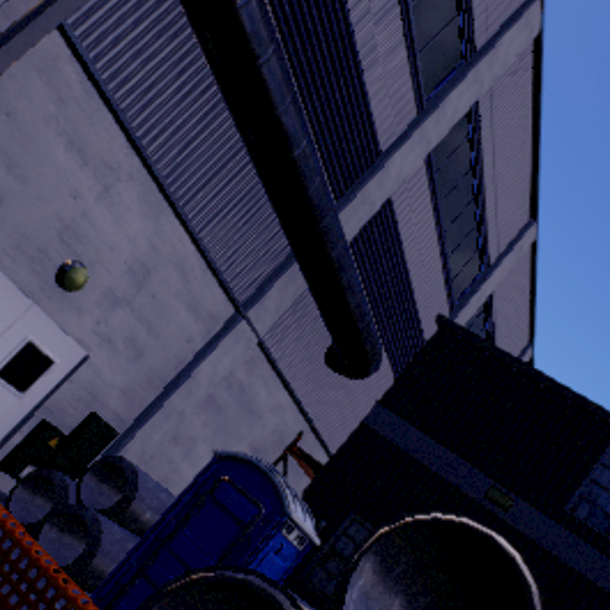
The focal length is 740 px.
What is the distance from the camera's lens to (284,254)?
14.6 metres

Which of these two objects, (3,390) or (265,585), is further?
(3,390)

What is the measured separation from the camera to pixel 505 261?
75.4 ft

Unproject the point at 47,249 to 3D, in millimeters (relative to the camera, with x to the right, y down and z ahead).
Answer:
(-3532, -724, 10432)

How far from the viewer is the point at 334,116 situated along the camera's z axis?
13.8m

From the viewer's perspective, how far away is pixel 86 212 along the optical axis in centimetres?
1064

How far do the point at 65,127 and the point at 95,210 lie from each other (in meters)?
1.32

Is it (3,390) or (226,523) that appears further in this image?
(3,390)

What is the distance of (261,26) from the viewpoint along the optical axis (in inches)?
372

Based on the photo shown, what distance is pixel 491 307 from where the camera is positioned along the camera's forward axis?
971 inches

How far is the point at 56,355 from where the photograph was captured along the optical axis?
456 inches

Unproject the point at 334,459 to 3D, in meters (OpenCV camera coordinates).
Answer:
(0.59, 2.97, 13.84)

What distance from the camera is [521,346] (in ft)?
96.6

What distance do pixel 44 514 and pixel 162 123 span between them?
21.2 ft

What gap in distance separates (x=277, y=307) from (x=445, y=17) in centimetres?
671

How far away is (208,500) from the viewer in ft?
32.6

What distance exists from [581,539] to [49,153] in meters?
10.1

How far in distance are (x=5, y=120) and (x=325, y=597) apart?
9.01 metres

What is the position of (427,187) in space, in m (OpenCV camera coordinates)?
(2.91, -2.72, 17.53)

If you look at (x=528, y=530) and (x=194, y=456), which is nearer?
(x=528, y=530)

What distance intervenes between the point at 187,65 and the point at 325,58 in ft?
9.83

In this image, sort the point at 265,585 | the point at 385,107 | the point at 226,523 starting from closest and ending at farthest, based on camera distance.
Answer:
the point at 265,585 → the point at 226,523 → the point at 385,107

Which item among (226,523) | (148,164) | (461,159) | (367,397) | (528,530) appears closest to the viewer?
(226,523)
